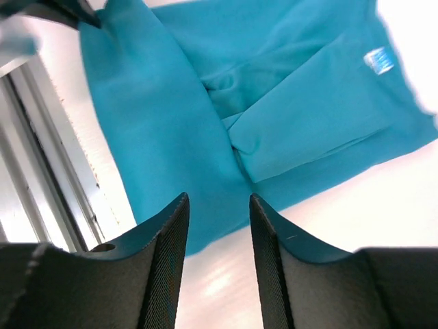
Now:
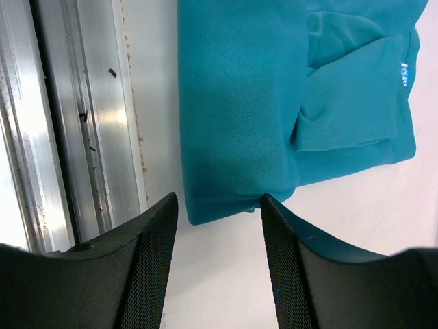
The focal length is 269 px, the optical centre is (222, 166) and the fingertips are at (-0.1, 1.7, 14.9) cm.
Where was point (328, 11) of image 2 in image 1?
[243, 63]
